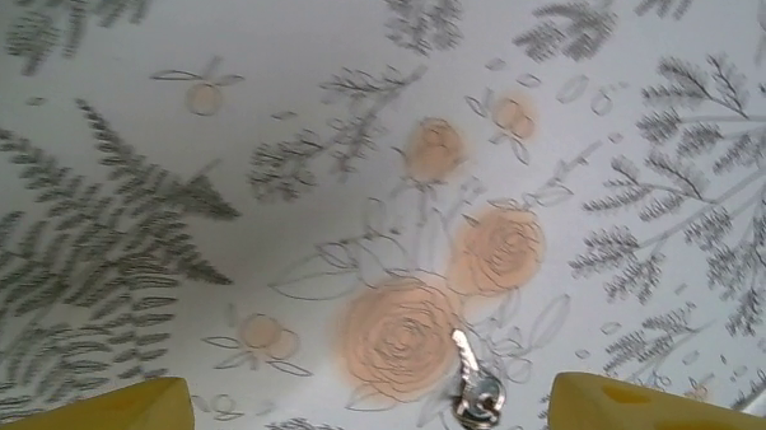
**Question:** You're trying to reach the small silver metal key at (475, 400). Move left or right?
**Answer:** Right.

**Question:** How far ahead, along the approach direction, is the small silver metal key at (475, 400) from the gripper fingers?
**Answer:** 4.9 cm.

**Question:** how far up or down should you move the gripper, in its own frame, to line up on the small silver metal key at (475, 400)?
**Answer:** Down: 5.2 cm.

